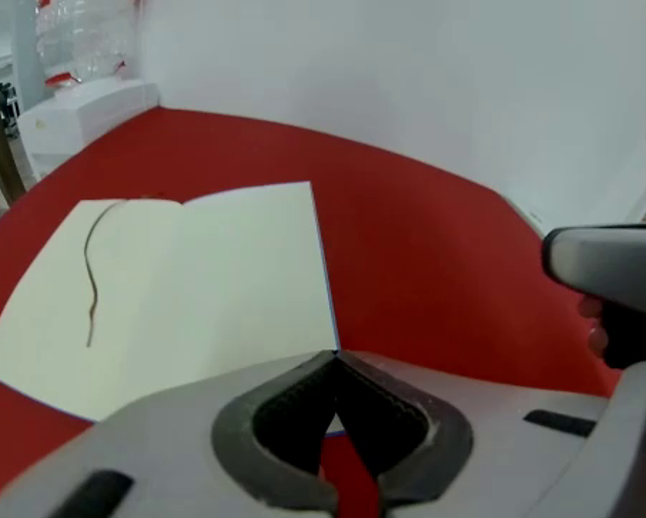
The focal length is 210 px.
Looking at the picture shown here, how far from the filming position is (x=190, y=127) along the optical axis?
37.8 centimetres

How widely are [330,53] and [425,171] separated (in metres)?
0.39

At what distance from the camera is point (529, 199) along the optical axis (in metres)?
0.65

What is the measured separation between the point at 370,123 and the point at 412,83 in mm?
156

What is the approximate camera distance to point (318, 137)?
0.50 meters

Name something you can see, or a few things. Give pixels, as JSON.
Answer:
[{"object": "notebook", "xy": [190, 283]}]

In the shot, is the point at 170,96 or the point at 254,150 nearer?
the point at 254,150

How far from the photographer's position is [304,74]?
0.43 meters

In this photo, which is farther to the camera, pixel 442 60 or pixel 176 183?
pixel 442 60

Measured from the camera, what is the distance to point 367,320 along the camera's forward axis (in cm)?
19.4

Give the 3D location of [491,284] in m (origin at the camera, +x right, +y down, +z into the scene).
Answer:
(0.254, 0.042, 0.275)

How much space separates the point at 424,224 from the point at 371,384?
0.32 metres

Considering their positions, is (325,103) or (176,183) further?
(325,103)

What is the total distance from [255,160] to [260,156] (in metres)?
0.02

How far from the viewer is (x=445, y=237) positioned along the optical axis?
32.6 centimetres

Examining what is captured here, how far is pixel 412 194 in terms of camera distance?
401 millimetres

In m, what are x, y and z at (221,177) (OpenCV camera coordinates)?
(-0.145, -0.115, 0.281)

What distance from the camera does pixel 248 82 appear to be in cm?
43.2
